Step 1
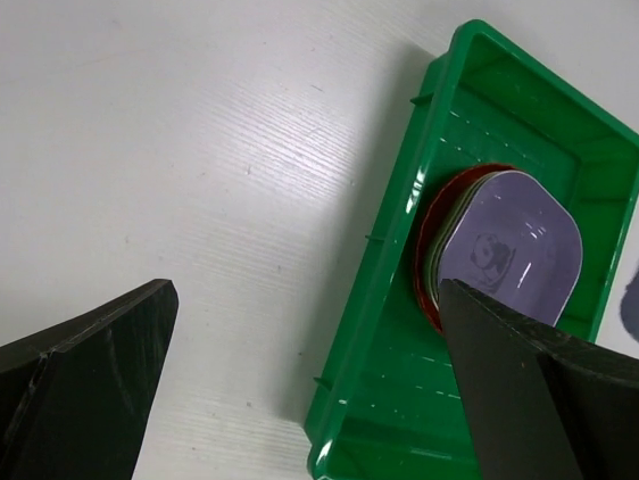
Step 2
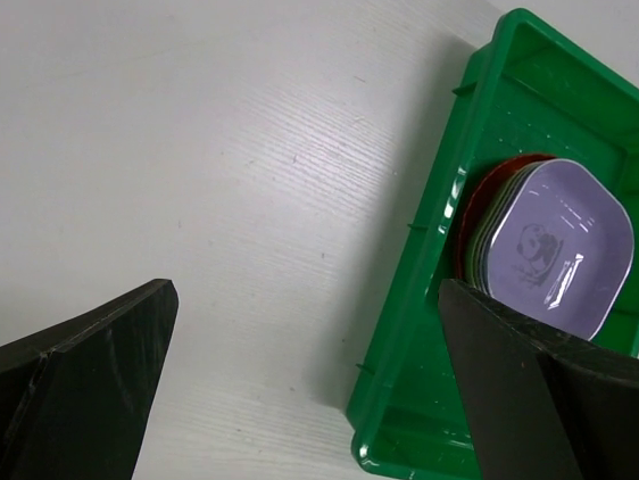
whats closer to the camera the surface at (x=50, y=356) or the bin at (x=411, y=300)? the surface at (x=50, y=356)
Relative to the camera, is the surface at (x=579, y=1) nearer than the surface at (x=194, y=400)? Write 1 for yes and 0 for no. 0
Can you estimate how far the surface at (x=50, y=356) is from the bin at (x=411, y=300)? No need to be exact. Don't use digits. two hundred sixty-seven millimetres
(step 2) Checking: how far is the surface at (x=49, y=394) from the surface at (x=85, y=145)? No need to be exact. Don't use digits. two hundred sixty-two millimetres
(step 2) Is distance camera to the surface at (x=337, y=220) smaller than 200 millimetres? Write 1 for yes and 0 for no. 0
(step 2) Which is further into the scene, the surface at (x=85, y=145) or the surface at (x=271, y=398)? the surface at (x=271, y=398)
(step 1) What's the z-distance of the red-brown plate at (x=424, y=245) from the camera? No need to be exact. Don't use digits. three hundred seventy millimetres
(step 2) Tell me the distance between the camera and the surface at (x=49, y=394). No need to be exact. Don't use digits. eighty-two millimetres
